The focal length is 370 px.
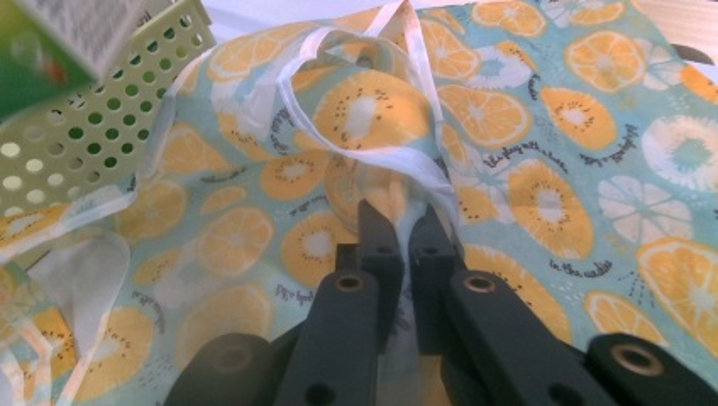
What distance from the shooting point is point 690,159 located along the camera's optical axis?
19.2 cm

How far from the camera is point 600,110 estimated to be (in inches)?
8.57

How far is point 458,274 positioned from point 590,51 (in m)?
0.232

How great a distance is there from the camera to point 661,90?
0.212m

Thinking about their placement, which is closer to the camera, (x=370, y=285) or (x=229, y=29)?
(x=370, y=285)

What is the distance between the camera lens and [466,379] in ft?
0.213

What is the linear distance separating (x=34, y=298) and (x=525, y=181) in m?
0.296

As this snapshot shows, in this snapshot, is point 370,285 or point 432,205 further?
point 432,205

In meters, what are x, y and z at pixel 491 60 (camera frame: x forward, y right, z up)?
(0.240, 0.088, 0.094)

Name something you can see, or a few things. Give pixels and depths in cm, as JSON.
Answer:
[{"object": "basket", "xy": [93, 127], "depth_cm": 24.3}]

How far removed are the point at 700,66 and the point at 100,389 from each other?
15.11 inches

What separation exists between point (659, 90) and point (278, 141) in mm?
220

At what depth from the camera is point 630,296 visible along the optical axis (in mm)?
169

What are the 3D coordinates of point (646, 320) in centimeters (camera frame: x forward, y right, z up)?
(16.2, 12.7, -5.2)

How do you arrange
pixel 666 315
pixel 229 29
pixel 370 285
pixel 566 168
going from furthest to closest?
1. pixel 229 29
2. pixel 566 168
3. pixel 666 315
4. pixel 370 285

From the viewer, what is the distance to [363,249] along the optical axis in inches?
3.31

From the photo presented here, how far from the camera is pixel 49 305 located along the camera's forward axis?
216 mm

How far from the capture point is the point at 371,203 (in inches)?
4.52
